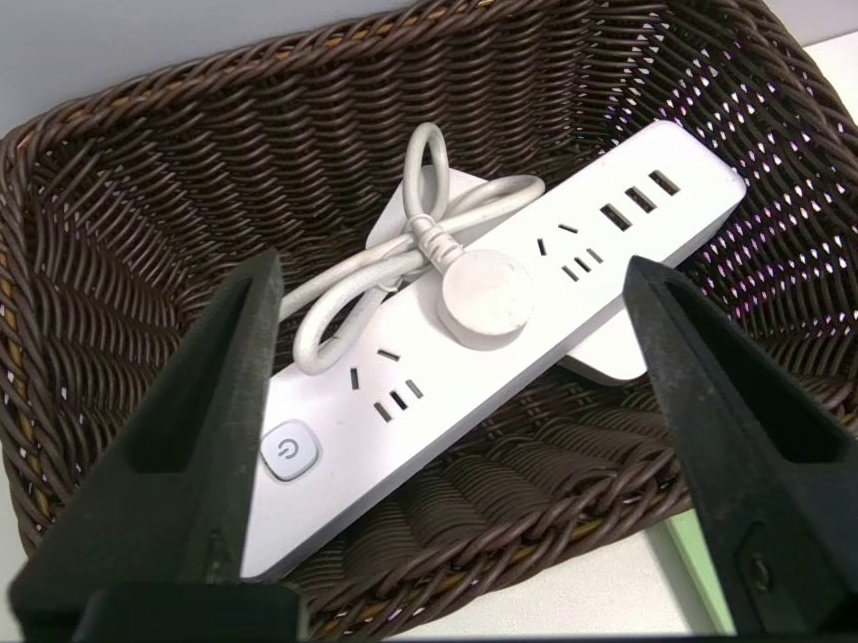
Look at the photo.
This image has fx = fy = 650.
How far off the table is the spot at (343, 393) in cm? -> Its height is 9.2 cm.
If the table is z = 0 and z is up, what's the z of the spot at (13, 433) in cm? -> Its height is 10.7 cm.
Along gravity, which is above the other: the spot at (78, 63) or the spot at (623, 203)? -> It's the spot at (78, 63).
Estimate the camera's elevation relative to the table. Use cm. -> It's 29.2 cm up.
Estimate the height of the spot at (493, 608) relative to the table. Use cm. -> It's 0.0 cm up.
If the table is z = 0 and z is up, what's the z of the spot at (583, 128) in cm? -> It's 2.5 cm up.
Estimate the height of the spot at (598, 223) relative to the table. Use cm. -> It's 8.0 cm up.
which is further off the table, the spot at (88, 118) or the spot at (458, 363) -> The spot at (88, 118) is higher.
